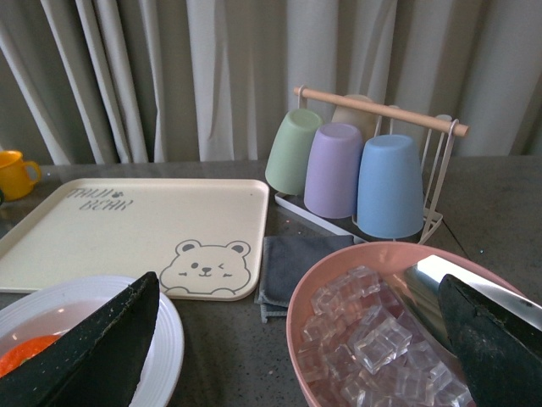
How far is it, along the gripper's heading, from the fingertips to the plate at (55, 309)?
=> It's 0.176 meters.
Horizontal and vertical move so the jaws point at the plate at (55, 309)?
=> Adjust 0.238 meters left and 0.201 meters down.
